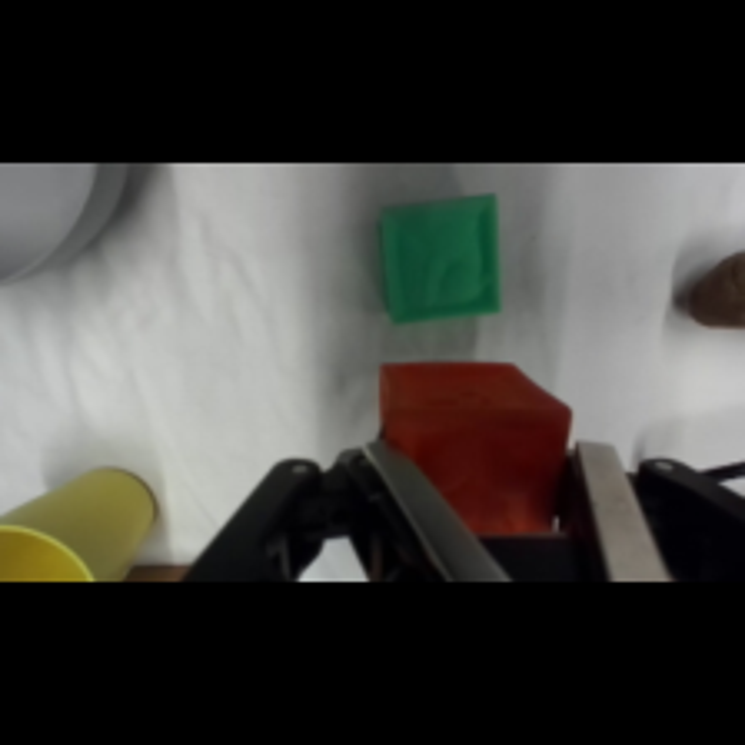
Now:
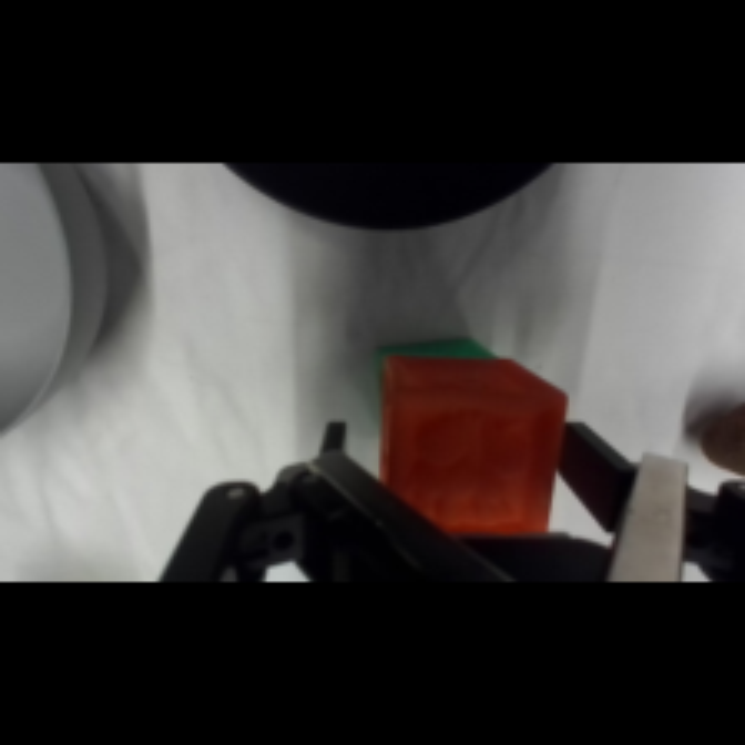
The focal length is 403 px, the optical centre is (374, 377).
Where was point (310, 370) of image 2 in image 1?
[319, 243]
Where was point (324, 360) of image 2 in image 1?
[331, 233]
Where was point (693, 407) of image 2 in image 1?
[680, 278]
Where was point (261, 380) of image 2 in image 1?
[272, 254]
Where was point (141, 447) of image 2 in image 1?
[160, 323]
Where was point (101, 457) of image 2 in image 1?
[122, 334]
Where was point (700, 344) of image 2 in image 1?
[684, 213]
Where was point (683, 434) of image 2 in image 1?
[671, 305]
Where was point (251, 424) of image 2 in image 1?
[263, 299]
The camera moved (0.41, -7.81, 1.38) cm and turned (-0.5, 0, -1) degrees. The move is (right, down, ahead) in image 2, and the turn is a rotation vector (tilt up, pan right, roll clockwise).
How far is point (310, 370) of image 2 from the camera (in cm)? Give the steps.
Match in image 1: (319, 243)
Lens distortion: small
With the camera's turn undone = (319, 243) rotated by (0.5, 0, 1) degrees = (321, 238)
Parallax in y = 238 − 370 = -132 px
Pixels from centre = 238 − 377 = -139 px
Depth = (focal length × move down − pixels from centre × move ahead) / parallax = (403 × (-7.81) − (-139) × 1.38) / (-132) = (-3147.43 − (-191.82)) / (-132) = -2955.61 / (-132) = 22.4 cm
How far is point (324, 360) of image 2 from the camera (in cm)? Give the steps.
Match in image 1: (331, 233)
Lens distortion: small
With the camera's turn undone = (331, 233) rotated by (0.5, 0, 1) degrees = (333, 228)
Parallax in y = 228 − 360 = -132 px
Pixels from centre = 228 − 377 = -149 px
Depth = (focal length × move down − pixels from centre × move ahead) / parallax = (403 × (-7.81) − (-149) × 1.38) / (-132) = (-3147.43 − (-205.62)) / (-132) = -2941.81 / (-132) = 22.3 cm
